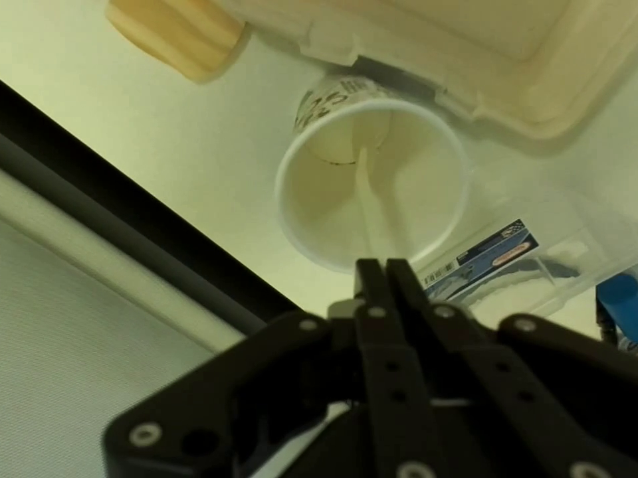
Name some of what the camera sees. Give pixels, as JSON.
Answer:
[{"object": "spoon", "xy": [369, 206]}, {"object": "cup", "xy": [427, 166]}]

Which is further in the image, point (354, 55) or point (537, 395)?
point (354, 55)

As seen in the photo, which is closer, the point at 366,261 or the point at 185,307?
the point at 366,261

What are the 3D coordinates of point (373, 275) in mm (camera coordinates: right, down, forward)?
(17, 11, 154)

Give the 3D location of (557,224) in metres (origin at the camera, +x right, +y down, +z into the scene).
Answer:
(0.180, -0.011, 0.379)

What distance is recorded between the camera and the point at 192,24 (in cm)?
27.3

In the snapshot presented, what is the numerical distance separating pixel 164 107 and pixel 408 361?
0.258 meters

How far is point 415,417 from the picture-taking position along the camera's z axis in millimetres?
82

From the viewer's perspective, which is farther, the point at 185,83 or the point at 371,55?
the point at 185,83

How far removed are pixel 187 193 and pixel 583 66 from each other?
26.0 cm

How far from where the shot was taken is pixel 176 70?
0.292 metres

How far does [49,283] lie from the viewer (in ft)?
1.058

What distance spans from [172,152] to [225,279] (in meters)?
0.438

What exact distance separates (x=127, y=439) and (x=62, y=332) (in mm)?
265

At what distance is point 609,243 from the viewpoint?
1.284ft

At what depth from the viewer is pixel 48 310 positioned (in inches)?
12.15

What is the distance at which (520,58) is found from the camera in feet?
0.998

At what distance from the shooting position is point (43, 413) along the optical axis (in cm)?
26.7
